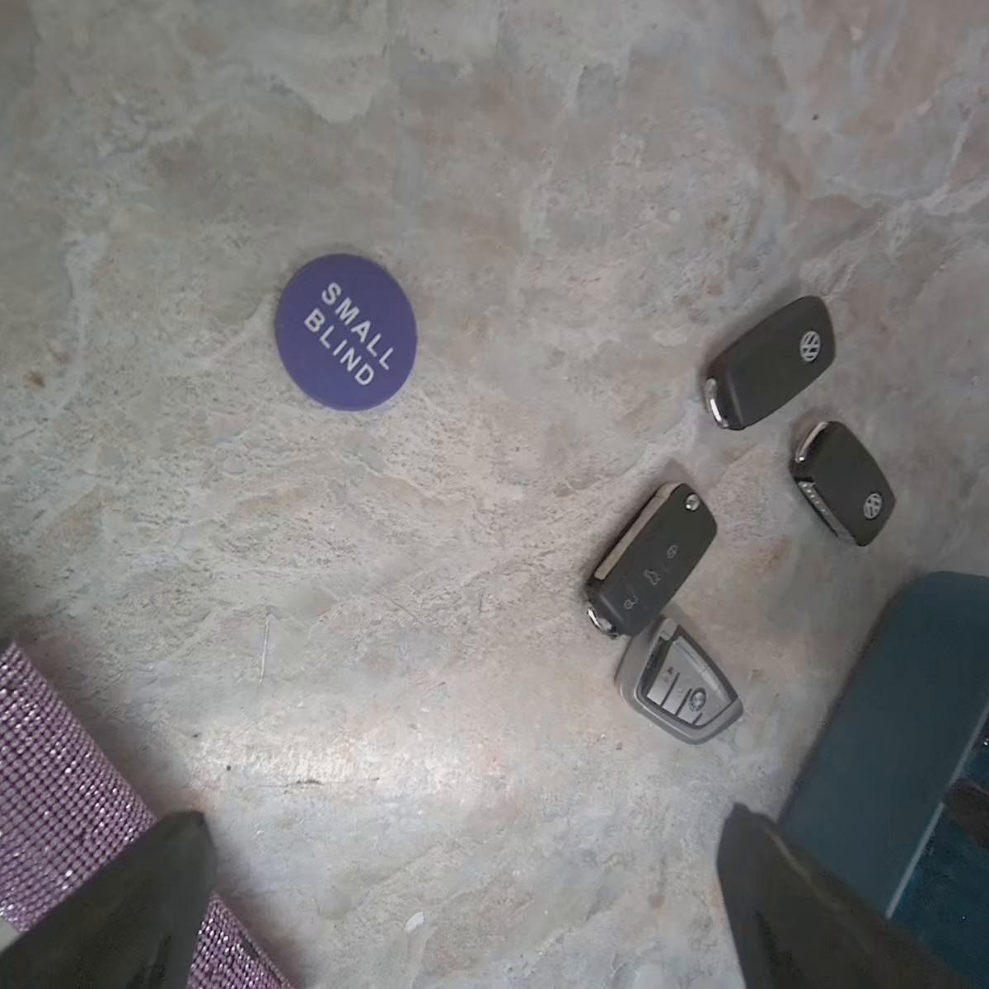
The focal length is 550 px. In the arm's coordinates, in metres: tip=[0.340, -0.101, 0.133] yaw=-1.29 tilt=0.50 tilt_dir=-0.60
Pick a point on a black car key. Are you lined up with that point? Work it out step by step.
Black car key: at (782, 352)
Spot straight below the gripper: (344, 612)
Error right in the image ≈ 0.185 m
Error up in the image ≈ 0.091 m
Image right, in the arm's axes = (cos(yaw), sin(yaw)) = (cos(-1.29), sin(-1.29)) = (0.277, -0.961)
Image up, in the arm's axes = (-sin(yaw), cos(yaw)) = (0.961, 0.277)
Move = error right · image right + error up · image up = 0.185 · (0.277, -0.961) + 0.091 · (0.961, 0.277) = (0.139, -0.153) m
Target = tip + move = (0.340, -0.101) + (0.139, -0.153) = (0.479, -0.254) m
Length of the move = √(0.139² + (-0.153)²) = 0.207 m
Lined up (within 0.02 m)? 0.207 ≥ 0.02, so no
